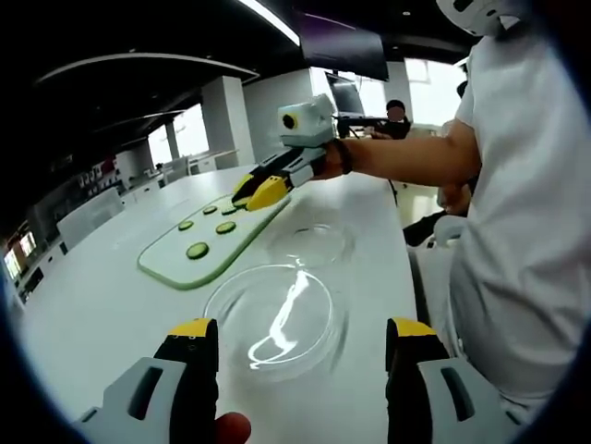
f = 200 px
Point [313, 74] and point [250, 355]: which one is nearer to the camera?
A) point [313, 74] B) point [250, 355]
B
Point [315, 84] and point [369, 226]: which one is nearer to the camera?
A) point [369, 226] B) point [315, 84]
A
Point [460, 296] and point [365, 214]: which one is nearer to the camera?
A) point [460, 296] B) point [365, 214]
A
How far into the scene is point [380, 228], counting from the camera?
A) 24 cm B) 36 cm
A
